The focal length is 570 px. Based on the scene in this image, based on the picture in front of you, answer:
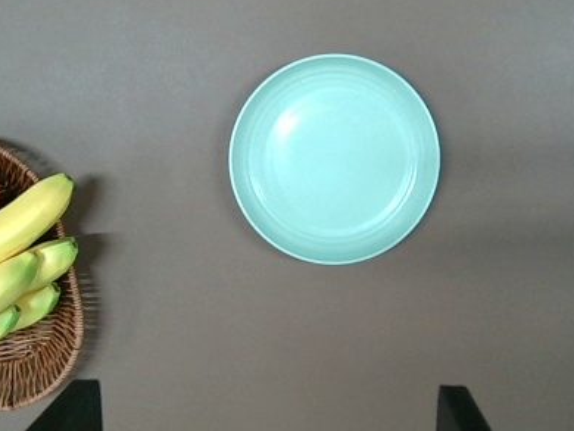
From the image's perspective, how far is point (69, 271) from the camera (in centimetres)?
55.9

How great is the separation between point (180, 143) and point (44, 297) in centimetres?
19.5

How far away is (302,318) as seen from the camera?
589 mm

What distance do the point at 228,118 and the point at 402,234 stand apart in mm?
202

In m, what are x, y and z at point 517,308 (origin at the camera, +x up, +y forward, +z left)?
(-0.094, 0.575, -0.235)

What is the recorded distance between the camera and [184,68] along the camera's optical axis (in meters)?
0.55

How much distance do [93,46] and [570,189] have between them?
1.594 ft

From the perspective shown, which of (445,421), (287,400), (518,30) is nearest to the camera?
(445,421)

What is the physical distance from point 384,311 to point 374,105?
0.21 metres

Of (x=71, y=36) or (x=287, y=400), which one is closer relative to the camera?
(x=71, y=36)

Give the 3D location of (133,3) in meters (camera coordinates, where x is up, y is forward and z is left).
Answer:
(0.202, 0.542, 0.146)

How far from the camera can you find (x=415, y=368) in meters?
0.59

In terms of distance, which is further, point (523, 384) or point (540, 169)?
point (523, 384)

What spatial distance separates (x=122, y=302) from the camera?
597mm

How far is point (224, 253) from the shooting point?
58.1 centimetres

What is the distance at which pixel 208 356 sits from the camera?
23.71 inches

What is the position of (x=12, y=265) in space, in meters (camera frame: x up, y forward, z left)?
(-0.044, 0.506, 0.240)

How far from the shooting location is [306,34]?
53.9 centimetres

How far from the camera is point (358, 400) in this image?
602mm

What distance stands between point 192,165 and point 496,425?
418mm

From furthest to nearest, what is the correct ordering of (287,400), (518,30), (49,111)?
(287,400) → (49,111) → (518,30)

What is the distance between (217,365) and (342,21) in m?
0.37

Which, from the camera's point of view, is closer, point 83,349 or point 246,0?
point 246,0
